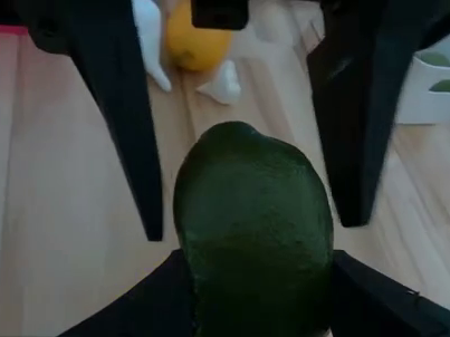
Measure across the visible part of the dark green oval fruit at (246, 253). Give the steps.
True size ~ 3.7 cm
Edge pixels: (188, 263), (331, 241)
Size in pixels = sqrt((331 - 188)**2 + (263 - 241)**2) = 145 px
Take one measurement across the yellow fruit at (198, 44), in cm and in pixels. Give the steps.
True size ~ 5.6 cm
Edge pixels: (167, 21), (221, 61)
Size in pixels = sqrt((221 - 167)**2 + (61 - 21)**2) = 67 px
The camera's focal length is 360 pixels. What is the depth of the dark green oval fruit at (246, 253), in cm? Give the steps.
Depth = focal length * true size / size in pixels = 360 * 3.7 / 145 = 9.2 cm
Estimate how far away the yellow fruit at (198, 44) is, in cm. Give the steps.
Depth = focal length * true size / size in pixels = 360 * 5.6 / 67 = 30.1 cm
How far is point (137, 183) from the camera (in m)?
0.09
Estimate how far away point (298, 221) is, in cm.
9.0
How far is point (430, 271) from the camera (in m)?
0.30
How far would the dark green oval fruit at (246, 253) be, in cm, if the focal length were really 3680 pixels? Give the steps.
Depth = focal length * true size / size in pixels = 3680 * 3.7 / 145 = 93.9 cm
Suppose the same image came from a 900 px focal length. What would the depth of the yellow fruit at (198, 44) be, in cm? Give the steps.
Depth = focal length * true size / size in pixels = 900 * 5.6 / 67 = 75.2 cm
